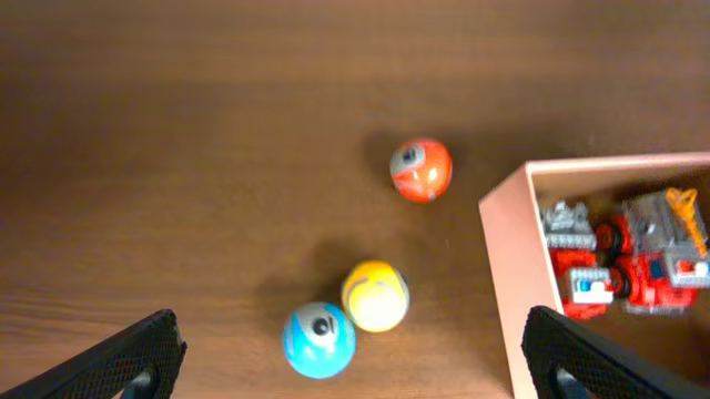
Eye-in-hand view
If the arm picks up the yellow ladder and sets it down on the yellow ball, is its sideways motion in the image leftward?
yes
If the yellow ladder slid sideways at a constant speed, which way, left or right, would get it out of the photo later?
left
